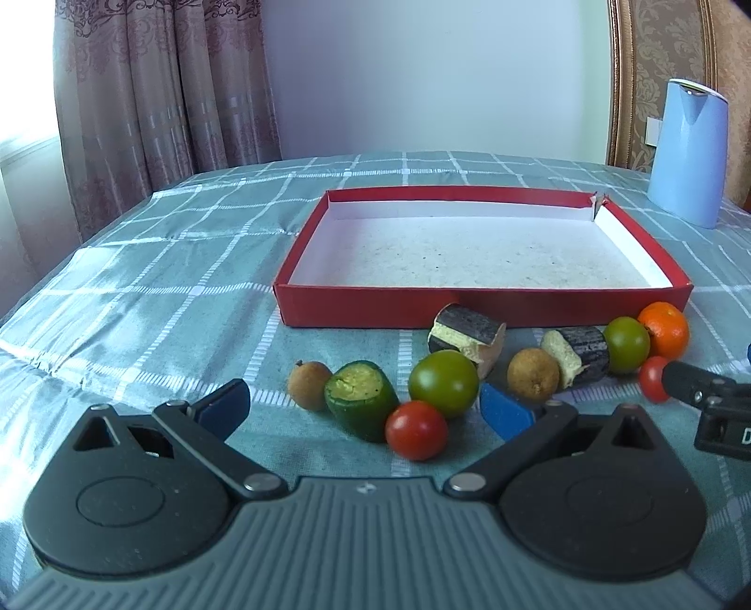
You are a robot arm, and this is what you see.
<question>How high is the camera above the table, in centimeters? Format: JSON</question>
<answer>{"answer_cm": 14.8}</answer>
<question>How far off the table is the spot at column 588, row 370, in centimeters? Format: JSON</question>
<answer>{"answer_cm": 2.1}</answer>
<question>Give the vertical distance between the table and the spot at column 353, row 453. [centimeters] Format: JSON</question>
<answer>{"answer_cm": 0.0}</answer>
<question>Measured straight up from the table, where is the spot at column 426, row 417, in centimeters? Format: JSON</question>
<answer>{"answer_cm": 2.3}</answer>
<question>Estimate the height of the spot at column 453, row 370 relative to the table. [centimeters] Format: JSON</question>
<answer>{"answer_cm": 2.6}</answer>
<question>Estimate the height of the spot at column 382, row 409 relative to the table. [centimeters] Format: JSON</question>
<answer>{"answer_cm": 2.1}</answer>
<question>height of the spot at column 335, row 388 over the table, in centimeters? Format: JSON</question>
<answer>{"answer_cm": 2.4}</answer>
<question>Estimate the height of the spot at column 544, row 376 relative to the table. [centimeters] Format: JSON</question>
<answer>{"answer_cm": 2.0}</answer>
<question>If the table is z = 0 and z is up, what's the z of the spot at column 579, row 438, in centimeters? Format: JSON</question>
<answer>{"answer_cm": 6.6}</answer>
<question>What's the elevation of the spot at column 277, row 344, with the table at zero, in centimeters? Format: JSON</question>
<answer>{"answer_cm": 0.0}</answer>
